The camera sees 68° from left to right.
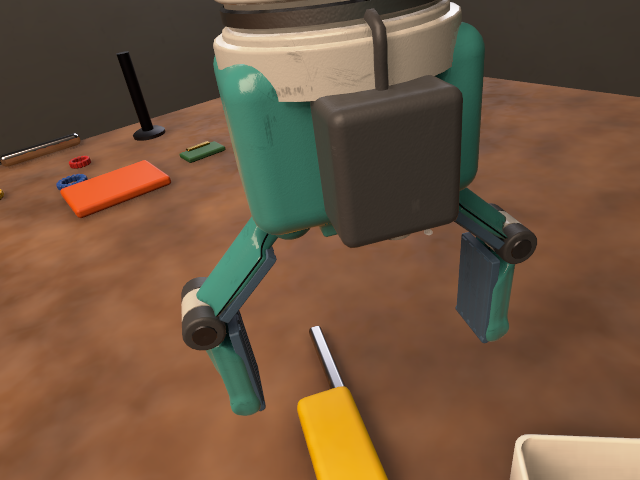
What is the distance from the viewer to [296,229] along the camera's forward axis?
13.7cm

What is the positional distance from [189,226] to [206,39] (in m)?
2.175

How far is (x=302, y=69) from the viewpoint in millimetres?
109

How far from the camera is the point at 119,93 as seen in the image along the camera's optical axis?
2251mm

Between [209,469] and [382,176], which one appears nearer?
[382,176]

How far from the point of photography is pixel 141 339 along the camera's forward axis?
0.381 metres

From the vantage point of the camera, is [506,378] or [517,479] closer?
[517,479]

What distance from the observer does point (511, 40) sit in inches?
85.61

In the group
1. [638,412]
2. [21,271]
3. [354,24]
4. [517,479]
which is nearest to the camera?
[354,24]

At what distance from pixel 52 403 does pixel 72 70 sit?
85.39 inches

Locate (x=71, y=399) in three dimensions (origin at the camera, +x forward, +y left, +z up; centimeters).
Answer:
(33.6, 17.7, -11.4)

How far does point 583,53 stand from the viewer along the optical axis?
6.407 feet

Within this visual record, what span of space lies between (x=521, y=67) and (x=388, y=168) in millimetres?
2407

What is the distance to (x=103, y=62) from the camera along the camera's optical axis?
2.163 m

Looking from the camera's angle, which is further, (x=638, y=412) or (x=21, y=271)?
(x=21, y=271)

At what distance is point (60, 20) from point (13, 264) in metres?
1.939

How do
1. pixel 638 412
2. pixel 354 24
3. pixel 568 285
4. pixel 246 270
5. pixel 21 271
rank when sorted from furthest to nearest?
pixel 21 271
pixel 568 285
pixel 638 412
pixel 246 270
pixel 354 24

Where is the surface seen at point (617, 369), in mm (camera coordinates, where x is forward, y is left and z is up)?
(299, -188, -82)

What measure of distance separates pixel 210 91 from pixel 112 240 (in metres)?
2.174

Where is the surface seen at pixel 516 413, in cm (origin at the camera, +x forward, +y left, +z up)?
(28.2, -11.7, -10.4)

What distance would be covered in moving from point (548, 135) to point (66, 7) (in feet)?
6.991

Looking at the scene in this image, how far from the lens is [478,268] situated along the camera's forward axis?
0.192 meters

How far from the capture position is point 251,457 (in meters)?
0.280
